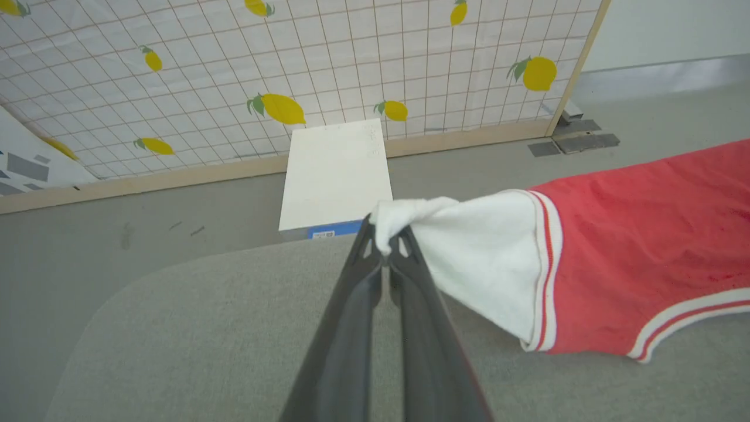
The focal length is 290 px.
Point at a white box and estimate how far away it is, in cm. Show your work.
Position in the image: (337, 176)
Opposite edges: (284, 187), (388, 172)
Apparent size = √((388 − 284)² + (187 − 172)²) = 105 px
Actual size ≈ 22.6 cm
Distance from the camera = focal length × actual size / apparent size = 290 × 22.6 / 105 = 62.4 cm
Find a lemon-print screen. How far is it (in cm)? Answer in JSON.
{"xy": [293, 70], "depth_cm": 59.6}
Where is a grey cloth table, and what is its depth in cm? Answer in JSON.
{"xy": [205, 328], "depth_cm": 22.4}
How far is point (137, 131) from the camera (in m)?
0.674
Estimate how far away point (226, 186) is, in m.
0.836
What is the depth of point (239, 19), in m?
0.508
